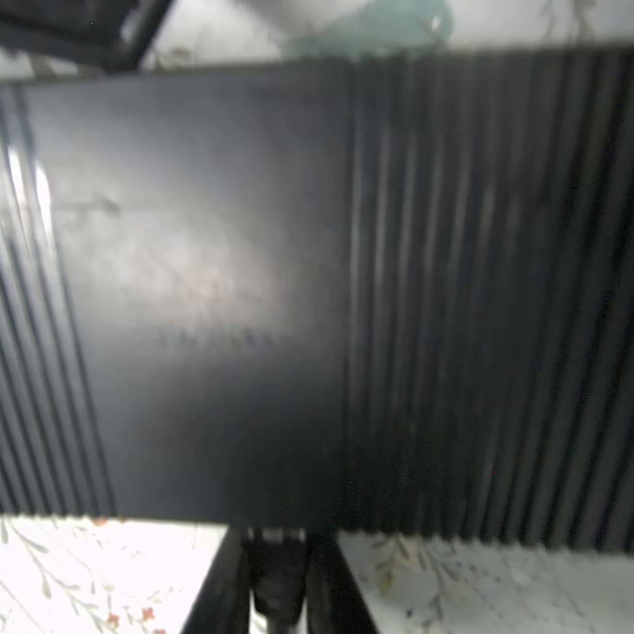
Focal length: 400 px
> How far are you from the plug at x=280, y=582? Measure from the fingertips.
1.5cm
